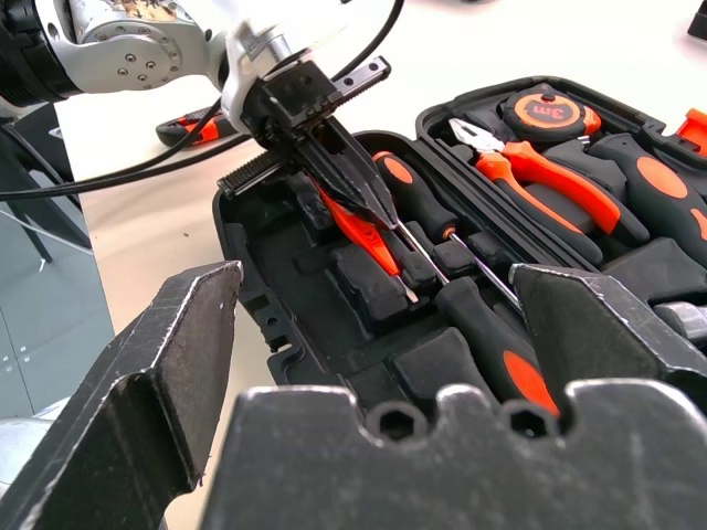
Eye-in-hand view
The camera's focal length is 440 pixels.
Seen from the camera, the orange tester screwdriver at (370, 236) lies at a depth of 24.8 cm.
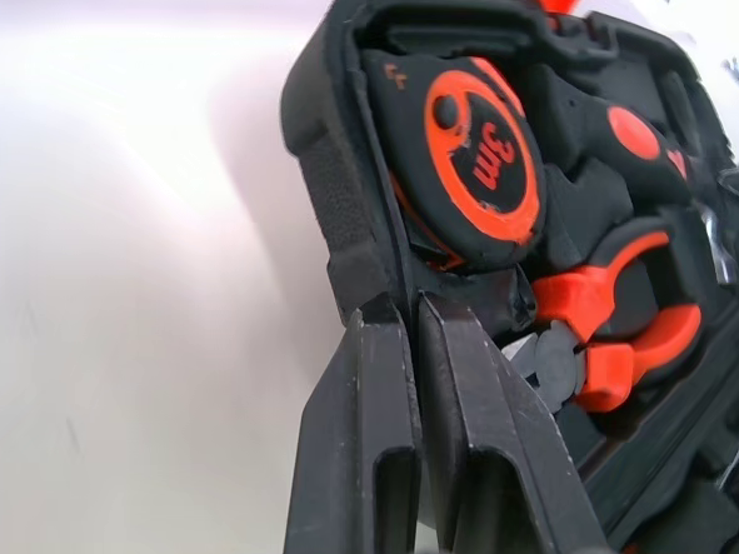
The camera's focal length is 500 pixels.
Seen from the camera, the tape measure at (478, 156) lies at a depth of 11.8 cm.
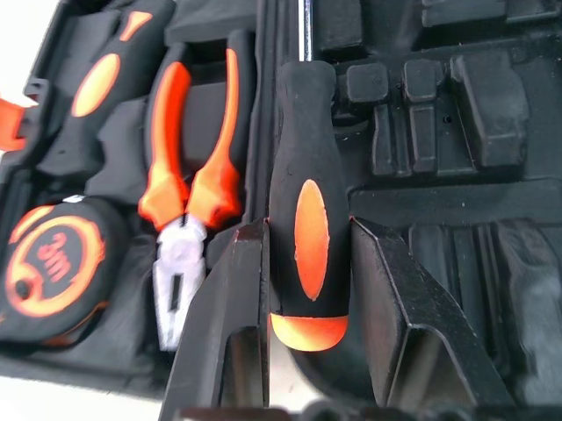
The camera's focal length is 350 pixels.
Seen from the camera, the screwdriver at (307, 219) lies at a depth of 8.5 cm.
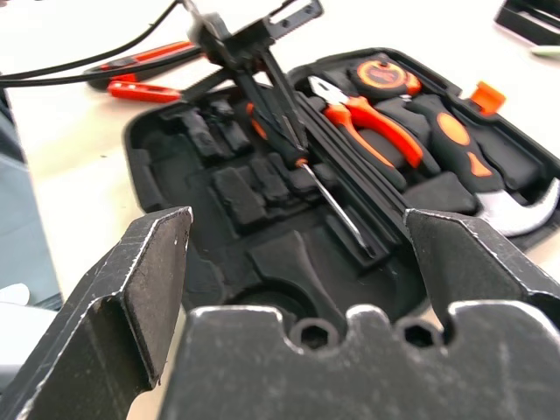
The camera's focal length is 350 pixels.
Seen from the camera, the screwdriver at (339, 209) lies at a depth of 24.3 cm.
